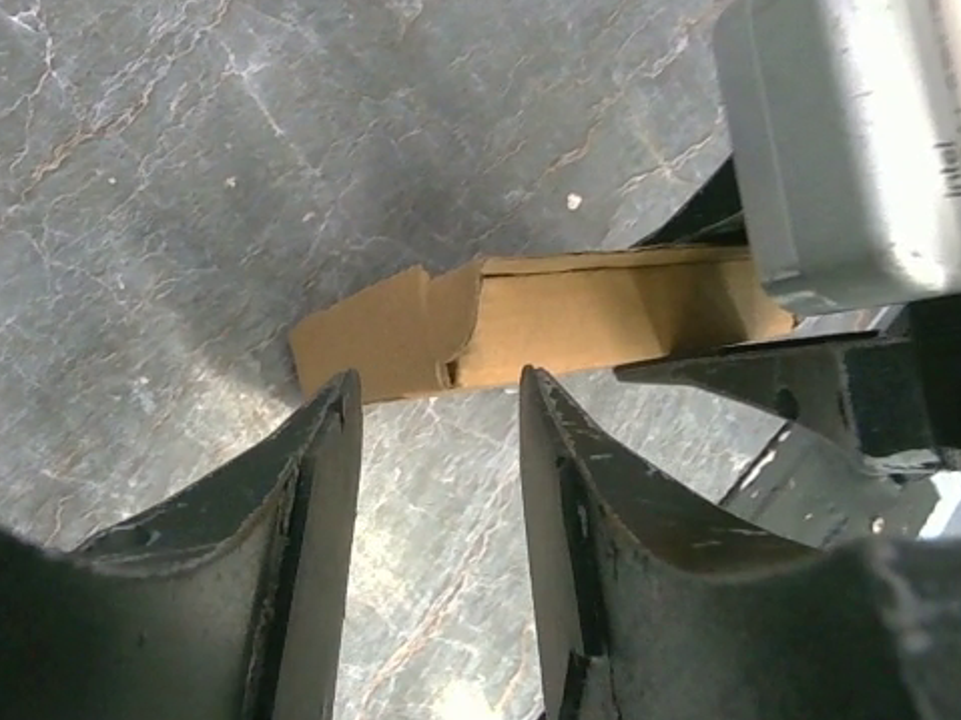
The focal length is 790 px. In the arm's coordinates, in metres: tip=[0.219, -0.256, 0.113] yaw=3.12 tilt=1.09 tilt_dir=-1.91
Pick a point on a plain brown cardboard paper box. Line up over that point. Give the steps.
Plain brown cardboard paper box: at (422, 333)
Where the gripper would land: (261, 396)
Gap right in the picture ≈ 0.010 m
Gap up in the picture ≈ 0.013 m
Picture right, in the arm's axes = (cos(yaw), sin(yaw)) = (cos(3.12), sin(3.12)) = (-1.000, 0.022)
Picture up, in the arm's axes = (-sin(yaw), cos(yaw)) = (-0.022, -1.000)
Move = gap right × picture right + gap up × picture up = 0.010 × (-1.000, 0.022) + 0.013 × (-0.022, -1.000) = (-0.010, -0.013) m
Target = tip + move = (0.219, -0.256) + (-0.010, -0.013) = (0.209, -0.269) m
Distance to move = √((-0.010)² + (-0.013)²) = 0.016 m
Lined up before the move (within 0.02 m)? 0.016 < 0.02, so yes
